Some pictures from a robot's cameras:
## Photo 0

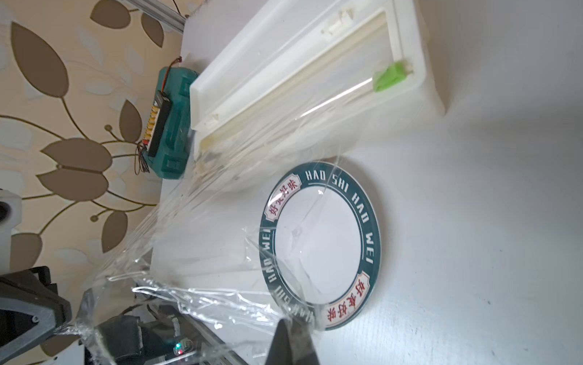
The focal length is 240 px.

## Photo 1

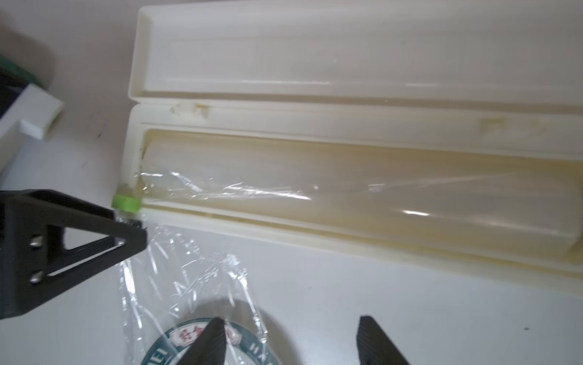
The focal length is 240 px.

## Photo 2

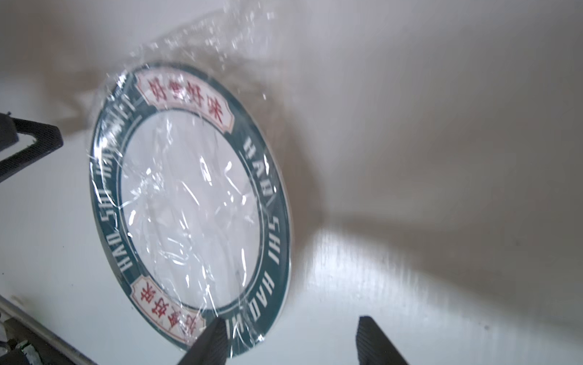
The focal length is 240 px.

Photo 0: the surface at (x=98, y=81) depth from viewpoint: 67 cm
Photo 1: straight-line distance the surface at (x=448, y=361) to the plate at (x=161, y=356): 28 cm
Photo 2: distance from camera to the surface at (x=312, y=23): 12 cm
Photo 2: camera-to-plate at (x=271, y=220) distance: 14 cm
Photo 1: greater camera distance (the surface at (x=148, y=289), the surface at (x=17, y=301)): the surface at (x=148, y=289)
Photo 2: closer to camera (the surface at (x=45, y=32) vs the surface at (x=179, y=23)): the surface at (x=179, y=23)
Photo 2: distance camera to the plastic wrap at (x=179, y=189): 16 cm
